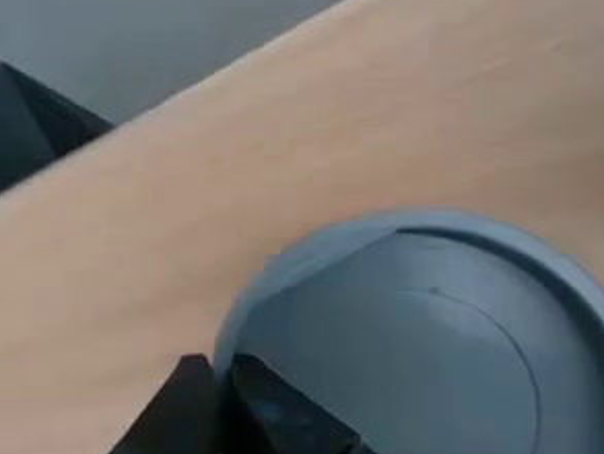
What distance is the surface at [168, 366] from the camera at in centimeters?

About 16.6 centimetres.

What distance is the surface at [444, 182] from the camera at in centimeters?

About 16.5 centimetres.

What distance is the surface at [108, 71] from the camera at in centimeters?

About 116.8 centimetres.

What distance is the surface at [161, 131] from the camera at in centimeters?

About 16.8 centimetres.

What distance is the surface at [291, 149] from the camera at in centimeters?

About 16.6 centimetres.

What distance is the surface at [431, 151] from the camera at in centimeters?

About 16.5 centimetres.

